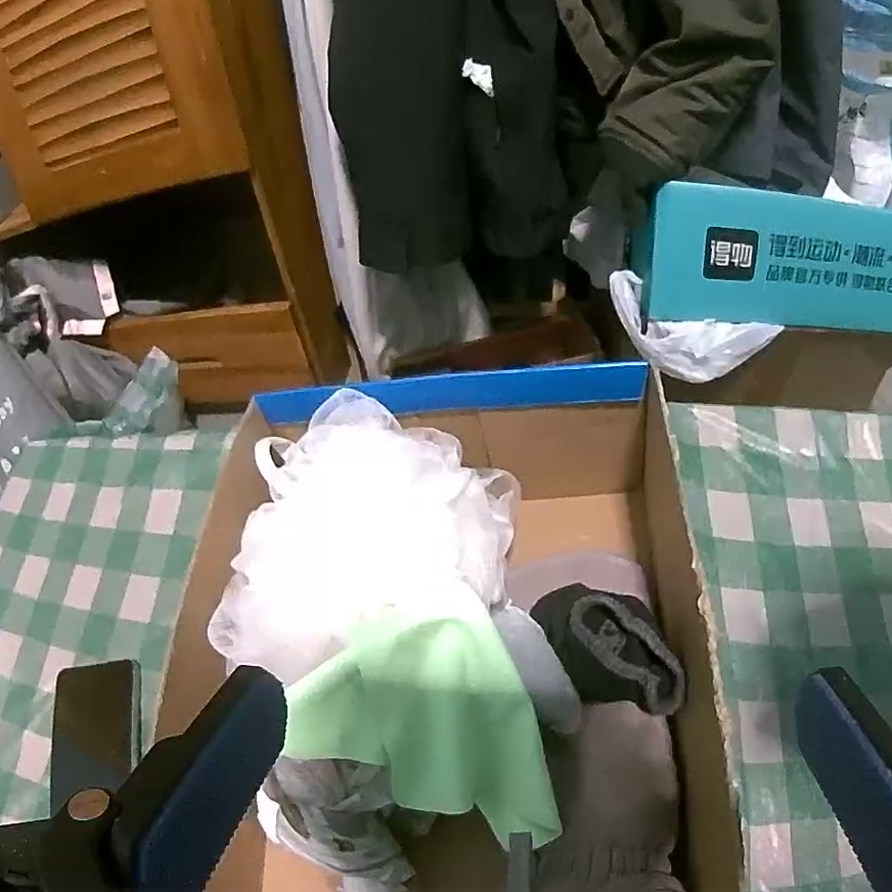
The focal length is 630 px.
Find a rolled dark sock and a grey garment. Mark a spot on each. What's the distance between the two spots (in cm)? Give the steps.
Rolled dark sock: pixel (613, 649), depth: about 25.8 cm
Grey garment: pixel (624, 802), depth: about 24.2 cm
Offset in the image plane: about 6.6 cm
Depth offset = 25.8 - 24.2 = 1.6 cm
Straight-line distance = sqrt(offset in the image plane^2 + depth offset^2) = sqrt(6.6^2 + 1.6^2) = 6.8 cm
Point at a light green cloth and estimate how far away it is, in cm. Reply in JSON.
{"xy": [428, 721], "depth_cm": 24.0}
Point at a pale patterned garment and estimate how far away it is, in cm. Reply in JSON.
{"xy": [336, 822], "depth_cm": 23.1}
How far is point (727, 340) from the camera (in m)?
0.577
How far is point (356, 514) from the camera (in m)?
0.262
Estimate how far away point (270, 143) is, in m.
0.620
